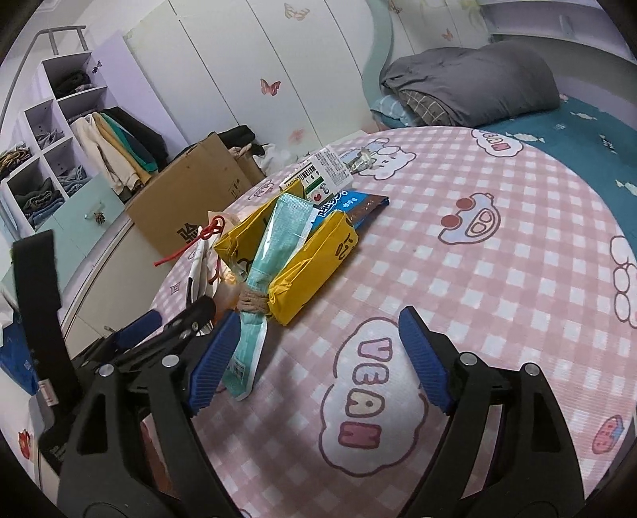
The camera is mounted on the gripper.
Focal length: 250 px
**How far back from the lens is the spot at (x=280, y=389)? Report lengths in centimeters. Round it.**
The spot at (x=280, y=389) sits about 14cm away.

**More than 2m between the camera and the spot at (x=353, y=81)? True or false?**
false

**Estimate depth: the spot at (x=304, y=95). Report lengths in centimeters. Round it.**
It's roughly 125cm from the lens.

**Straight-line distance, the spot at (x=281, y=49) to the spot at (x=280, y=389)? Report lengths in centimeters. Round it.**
The distance is about 153cm.

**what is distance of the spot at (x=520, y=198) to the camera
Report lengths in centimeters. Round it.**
Close to 15cm.

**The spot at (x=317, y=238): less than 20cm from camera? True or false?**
true

